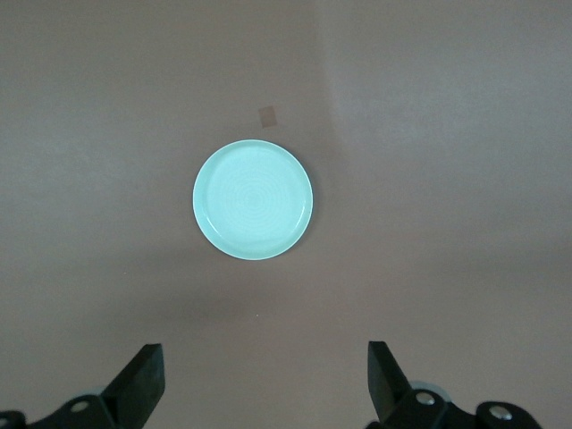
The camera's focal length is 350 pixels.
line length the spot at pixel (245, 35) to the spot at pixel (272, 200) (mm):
253
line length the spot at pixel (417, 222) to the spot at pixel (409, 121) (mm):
157
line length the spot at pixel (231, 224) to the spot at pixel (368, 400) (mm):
379
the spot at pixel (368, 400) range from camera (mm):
586
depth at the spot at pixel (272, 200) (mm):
547
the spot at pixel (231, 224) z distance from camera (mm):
554
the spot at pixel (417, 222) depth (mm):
546
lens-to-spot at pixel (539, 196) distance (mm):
531
